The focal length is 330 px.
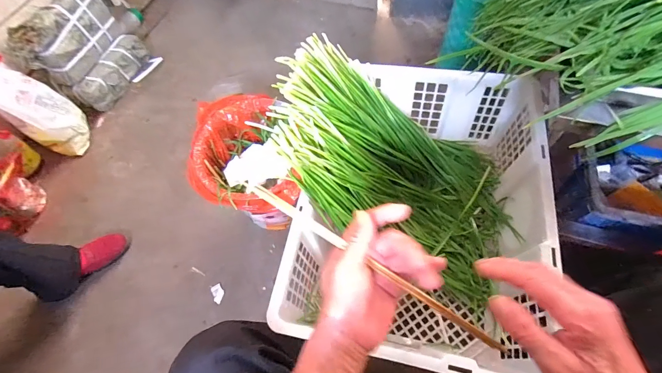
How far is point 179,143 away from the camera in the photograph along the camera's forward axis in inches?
41.05

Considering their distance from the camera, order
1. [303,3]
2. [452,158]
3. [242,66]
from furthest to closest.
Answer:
[303,3]
[242,66]
[452,158]

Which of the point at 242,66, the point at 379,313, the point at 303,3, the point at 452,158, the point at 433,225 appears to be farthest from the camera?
the point at 303,3

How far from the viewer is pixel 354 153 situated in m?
0.52

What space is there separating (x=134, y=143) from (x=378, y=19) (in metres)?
0.96

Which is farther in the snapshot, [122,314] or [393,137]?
[122,314]

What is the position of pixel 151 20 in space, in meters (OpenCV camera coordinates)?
(-0.730, -0.674, 1.331)

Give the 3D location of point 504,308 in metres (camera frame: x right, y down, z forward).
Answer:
(0.137, 0.095, 0.257)

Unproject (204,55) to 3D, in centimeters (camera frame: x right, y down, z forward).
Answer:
(-46.4, -47.7, 119.4)

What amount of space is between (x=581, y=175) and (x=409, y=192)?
0.38m

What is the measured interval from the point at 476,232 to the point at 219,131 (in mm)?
591

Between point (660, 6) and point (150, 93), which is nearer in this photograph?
point (660, 6)

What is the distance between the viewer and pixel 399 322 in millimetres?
526

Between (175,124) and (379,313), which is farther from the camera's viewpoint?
(175,124)

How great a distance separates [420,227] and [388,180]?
4.12 inches

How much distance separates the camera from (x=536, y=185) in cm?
46.2

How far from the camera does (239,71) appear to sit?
3.860ft

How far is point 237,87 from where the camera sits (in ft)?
3.78

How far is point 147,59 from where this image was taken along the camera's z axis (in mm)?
1208

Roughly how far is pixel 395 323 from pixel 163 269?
616mm

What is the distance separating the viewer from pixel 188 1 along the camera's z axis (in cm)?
134.0

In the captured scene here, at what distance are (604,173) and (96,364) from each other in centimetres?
125.4

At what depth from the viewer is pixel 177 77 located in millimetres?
1159
